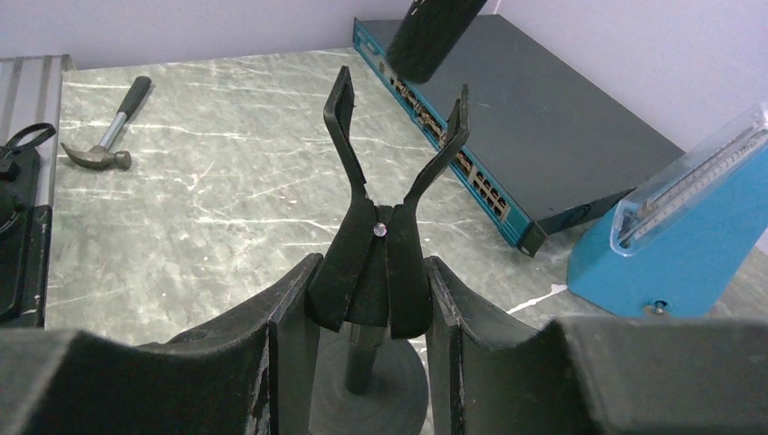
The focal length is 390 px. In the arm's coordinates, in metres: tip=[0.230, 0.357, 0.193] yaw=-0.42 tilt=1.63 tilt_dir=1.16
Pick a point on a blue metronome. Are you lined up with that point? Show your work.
Blue metronome: at (680, 245)
Where the gripper would land if lowered straight down: (349, 411)
Error right in the image ≈ 0.250 m
Error up in the image ≈ 0.109 m
Image right, in the arm's axes = (cos(yaw), sin(yaw)) = (cos(-0.42), sin(-0.42)) = (0.913, -0.408)
Image up, in the arm's axes = (-sin(yaw), cos(yaw)) = (0.408, 0.913)
Move = error right × image right + error up × image up = 0.250 × (0.913, -0.408) + 0.109 × (0.408, 0.913) = (0.273, -0.002) m
Goal = tip + move = (0.230, 0.357) + (0.273, -0.002) = (0.503, 0.355) m
Length of the move = √(0.273² + (-0.002)²) = 0.273 m
Lined up (within 0.02 m)? 0.273 ≥ 0.02, so no
